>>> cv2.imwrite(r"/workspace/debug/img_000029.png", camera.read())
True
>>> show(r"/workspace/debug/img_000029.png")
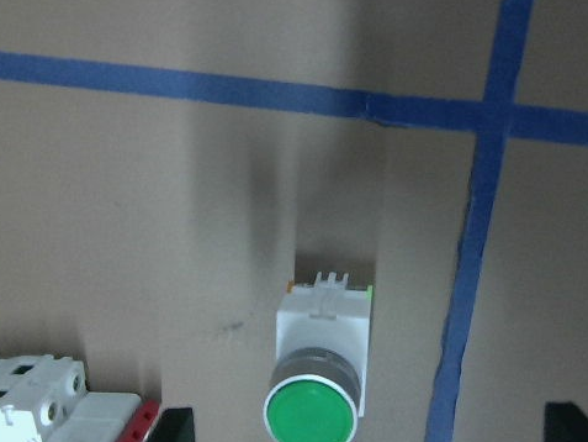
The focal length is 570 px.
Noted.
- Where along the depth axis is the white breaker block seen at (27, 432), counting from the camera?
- 21.3 centimeters
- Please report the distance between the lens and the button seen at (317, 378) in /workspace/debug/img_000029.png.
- 15.8 centimeters
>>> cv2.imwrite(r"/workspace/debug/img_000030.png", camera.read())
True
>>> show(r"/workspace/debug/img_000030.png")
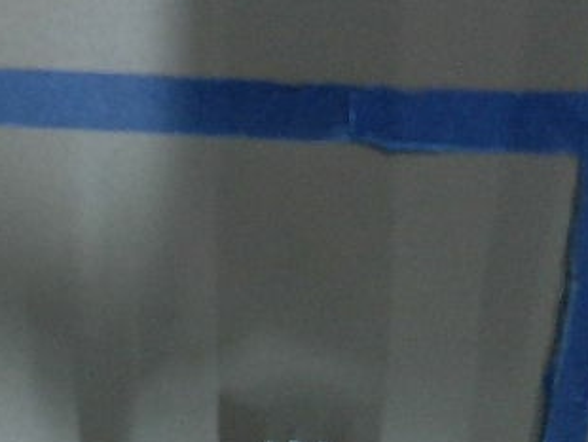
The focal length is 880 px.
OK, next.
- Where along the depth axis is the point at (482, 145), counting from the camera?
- 14.8 centimeters
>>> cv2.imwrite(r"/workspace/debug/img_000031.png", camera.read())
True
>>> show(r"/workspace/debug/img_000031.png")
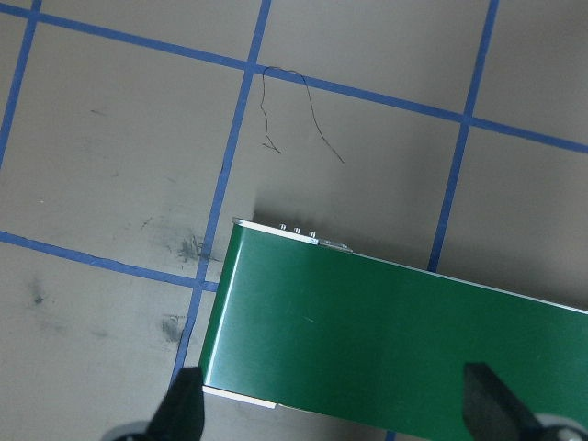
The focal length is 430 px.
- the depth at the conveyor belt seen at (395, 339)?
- 39.4 centimeters
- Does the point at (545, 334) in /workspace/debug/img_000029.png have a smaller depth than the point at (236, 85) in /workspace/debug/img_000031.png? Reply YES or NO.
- YES
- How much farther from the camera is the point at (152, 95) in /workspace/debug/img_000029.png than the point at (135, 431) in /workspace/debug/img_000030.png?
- 3.6 centimeters
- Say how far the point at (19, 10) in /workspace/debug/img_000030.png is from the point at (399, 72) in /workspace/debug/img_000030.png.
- 6.3 centimeters
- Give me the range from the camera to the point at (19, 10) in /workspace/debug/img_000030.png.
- 14.2 centimeters
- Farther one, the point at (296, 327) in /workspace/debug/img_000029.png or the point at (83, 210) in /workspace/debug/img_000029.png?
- the point at (83, 210) in /workspace/debug/img_000029.png
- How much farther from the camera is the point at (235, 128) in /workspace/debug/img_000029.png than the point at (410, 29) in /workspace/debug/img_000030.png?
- 5.7 centimeters
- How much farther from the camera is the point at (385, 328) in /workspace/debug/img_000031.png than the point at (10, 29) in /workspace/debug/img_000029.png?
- 19.2 centimeters
